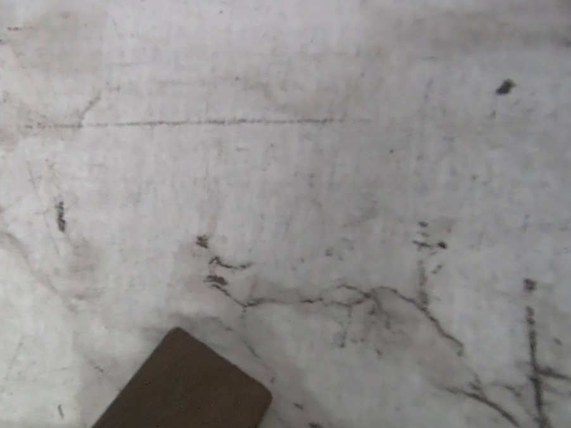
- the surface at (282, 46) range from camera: 0.115 m
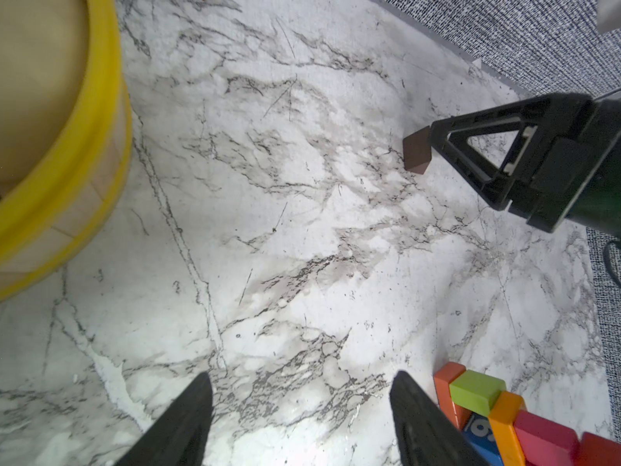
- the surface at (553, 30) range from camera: 0.366 m
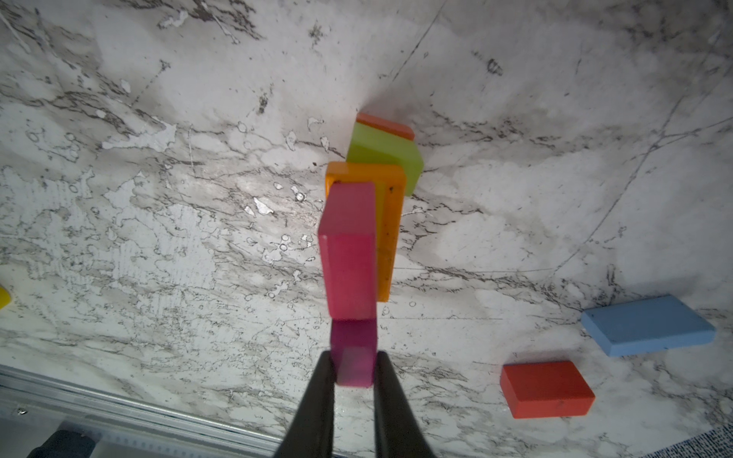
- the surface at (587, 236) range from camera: 0.166 m
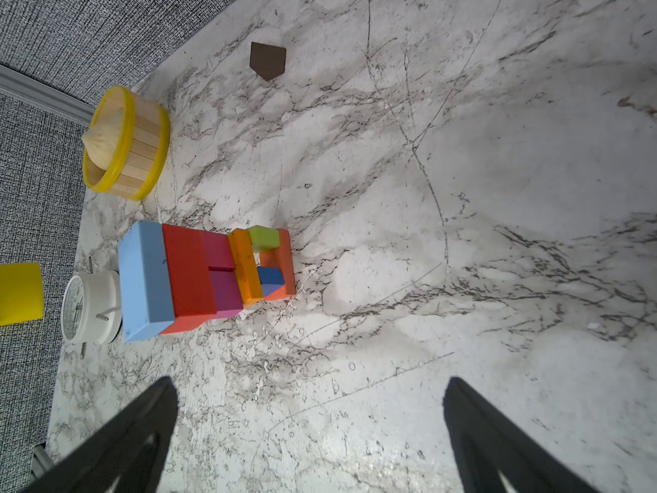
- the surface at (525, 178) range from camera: 0.176 m
